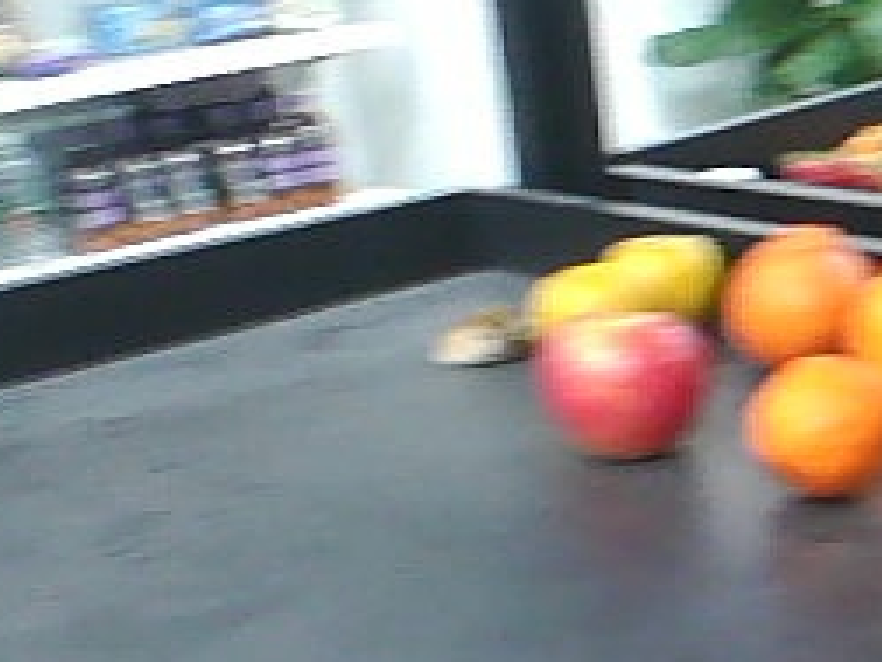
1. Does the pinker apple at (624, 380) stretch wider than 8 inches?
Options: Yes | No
No
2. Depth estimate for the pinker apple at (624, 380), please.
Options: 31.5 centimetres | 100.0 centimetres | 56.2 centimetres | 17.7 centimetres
100.0 centimetres
